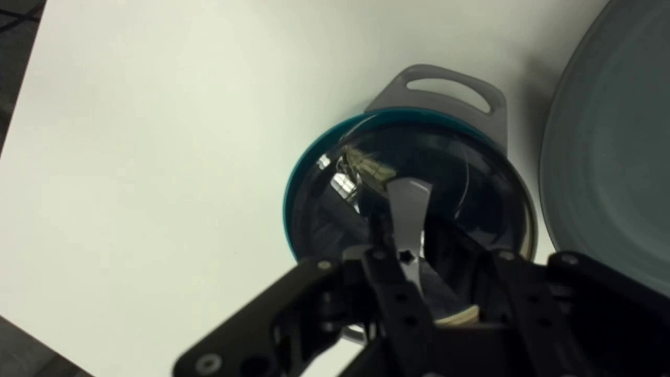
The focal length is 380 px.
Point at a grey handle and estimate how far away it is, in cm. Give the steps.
Position in the image: (396, 96)
Edge pixels: (388, 84), (506, 120)
Size in the image = √((506 − 388)² + (120 − 84)²) = 123 px
Actual size ≈ 5.2 cm
Distance from the camera = focal length × actual size ÷ size in the image = 380 × 5.2 ÷ 123 = 16.1 cm
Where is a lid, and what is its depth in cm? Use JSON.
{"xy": [426, 152], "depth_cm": 16.6}
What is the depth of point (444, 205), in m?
0.174
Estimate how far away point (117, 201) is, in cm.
30.8
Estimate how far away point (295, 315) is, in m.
0.099
